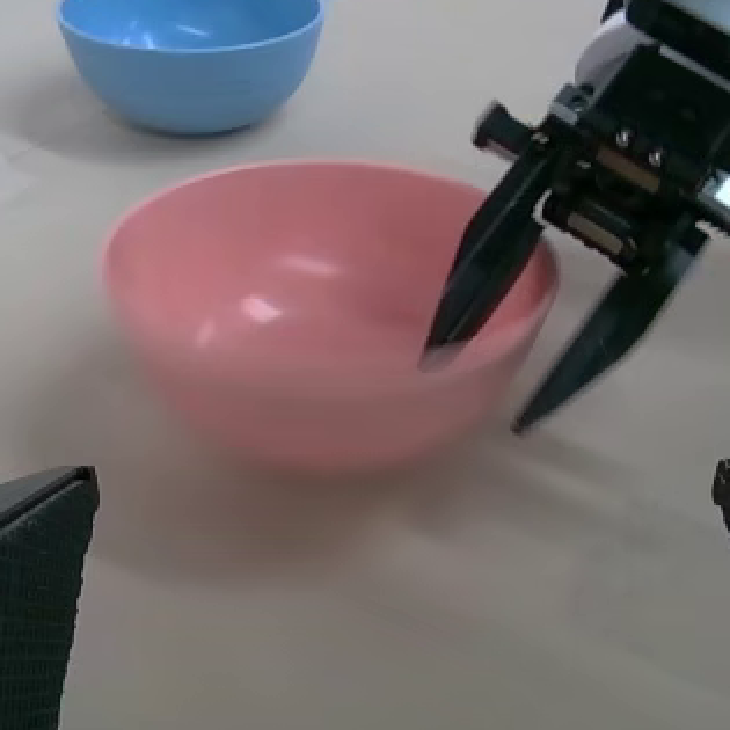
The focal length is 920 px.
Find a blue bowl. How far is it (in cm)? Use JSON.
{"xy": [177, 68], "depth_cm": 40.6}
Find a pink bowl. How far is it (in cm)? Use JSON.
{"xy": [274, 288], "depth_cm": 32.2}
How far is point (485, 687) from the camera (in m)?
0.229
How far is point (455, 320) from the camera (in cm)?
27.5
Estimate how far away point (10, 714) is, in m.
0.075
